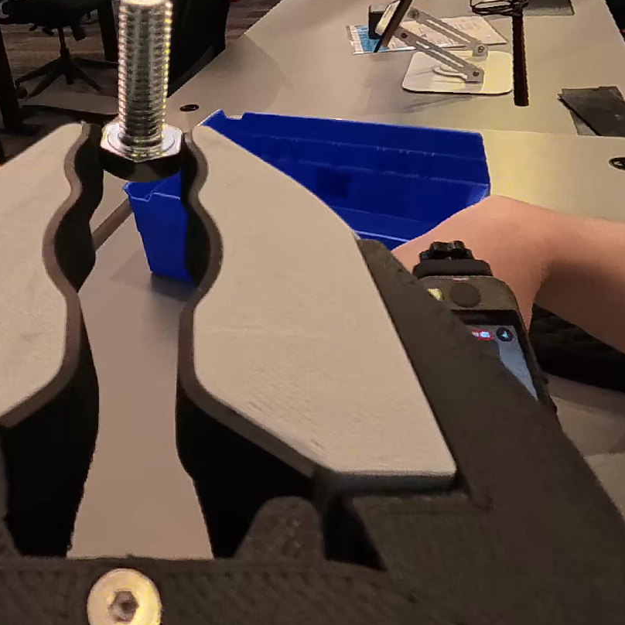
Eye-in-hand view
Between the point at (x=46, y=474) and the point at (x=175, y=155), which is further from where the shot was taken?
point at (x=175, y=155)
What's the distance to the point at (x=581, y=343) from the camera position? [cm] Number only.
54.5
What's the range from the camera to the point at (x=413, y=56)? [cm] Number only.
125.0
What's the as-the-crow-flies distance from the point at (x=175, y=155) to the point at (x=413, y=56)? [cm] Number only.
124.7
